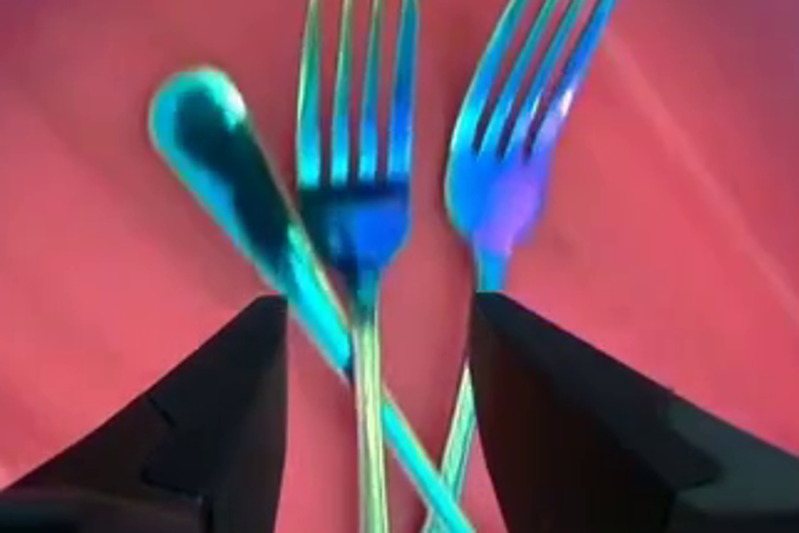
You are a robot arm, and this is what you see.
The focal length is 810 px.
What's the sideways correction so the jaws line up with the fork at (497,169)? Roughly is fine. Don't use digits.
right three centimetres
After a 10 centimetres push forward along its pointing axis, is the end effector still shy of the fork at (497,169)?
no
